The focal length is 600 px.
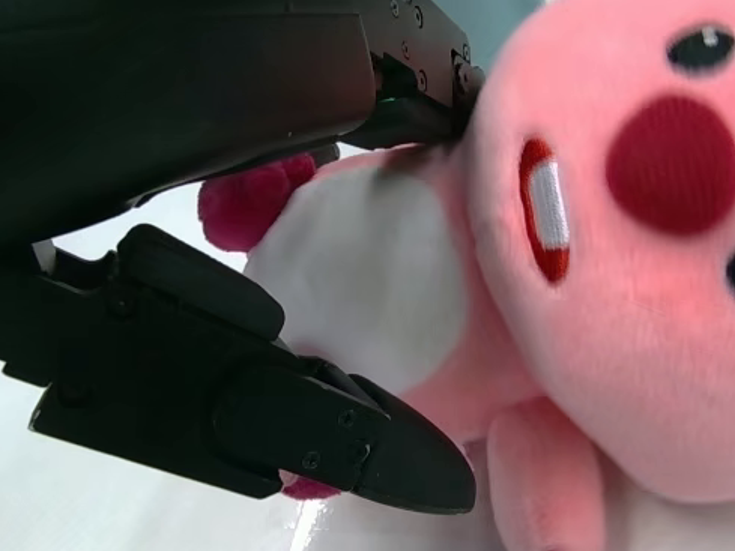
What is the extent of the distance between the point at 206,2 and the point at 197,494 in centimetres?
19.9

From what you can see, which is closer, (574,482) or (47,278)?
(47,278)

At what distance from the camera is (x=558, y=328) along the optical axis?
0.10m

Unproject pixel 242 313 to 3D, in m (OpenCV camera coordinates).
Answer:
(-0.021, 0.006, 0.099)

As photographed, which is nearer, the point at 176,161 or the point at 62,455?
the point at 176,161

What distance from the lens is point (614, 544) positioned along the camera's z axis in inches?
5.79

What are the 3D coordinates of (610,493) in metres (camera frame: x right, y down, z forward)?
(0.064, 0.058, 0.155)

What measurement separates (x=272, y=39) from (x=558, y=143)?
0.06 meters

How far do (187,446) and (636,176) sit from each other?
0.277 ft

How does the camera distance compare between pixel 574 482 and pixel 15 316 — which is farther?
pixel 574 482

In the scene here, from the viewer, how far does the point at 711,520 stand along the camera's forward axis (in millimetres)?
140

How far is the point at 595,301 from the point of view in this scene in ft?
0.33

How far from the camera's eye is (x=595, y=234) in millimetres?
100

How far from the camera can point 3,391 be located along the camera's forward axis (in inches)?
13.84

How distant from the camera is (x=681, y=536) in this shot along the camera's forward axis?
0.463 feet

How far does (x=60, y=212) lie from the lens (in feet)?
0.22

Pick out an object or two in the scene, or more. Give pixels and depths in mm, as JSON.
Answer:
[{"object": "doll", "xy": [647, 216], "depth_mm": 98}]

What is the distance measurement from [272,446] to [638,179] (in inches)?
2.94
